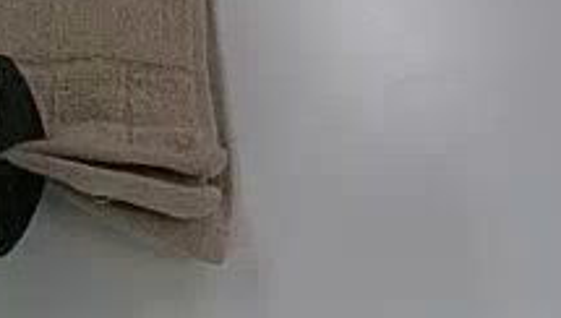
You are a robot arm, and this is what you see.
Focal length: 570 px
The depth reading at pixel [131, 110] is 22.2 cm.
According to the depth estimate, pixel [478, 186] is 26.3 cm from the camera.
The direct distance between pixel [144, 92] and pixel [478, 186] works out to 15.4 cm.
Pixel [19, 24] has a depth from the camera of 22.9 cm.
